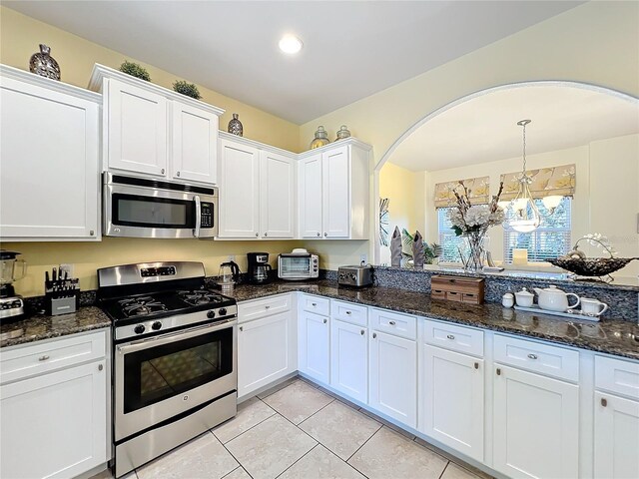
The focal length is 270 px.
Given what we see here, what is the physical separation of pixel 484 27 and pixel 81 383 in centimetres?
344

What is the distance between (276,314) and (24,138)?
2045 millimetres

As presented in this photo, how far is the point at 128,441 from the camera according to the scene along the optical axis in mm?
1580

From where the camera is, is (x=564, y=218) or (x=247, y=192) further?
(x=564, y=218)

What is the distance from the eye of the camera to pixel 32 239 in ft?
5.16

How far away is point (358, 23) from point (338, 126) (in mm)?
1285

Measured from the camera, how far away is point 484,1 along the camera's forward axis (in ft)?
5.51

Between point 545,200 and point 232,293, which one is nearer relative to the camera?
point 232,293

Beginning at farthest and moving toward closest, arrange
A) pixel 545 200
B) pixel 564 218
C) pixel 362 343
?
pixel 564 218, pixel 545 200, pixel 362 343

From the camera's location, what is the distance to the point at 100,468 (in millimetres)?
1574

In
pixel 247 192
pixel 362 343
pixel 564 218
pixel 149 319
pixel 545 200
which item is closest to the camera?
pixel 149 319

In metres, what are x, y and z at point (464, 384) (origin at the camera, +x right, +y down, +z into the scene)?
(0.88, 0.88, 1.60)

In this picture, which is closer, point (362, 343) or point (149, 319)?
point (149, 319)

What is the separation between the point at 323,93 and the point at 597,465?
3.25 metres

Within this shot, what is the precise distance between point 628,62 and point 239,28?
247cm

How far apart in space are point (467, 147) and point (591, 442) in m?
4.37

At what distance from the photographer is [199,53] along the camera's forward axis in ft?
7.12

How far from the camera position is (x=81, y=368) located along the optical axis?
1.47 m

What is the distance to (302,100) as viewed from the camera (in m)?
2.91

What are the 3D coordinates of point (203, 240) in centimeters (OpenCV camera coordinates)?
(-116, 1, 265)

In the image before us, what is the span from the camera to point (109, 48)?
2.11 m

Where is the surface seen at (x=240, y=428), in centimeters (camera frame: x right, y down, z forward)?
(-59, 141, 198)

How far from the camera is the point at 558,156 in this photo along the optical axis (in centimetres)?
473
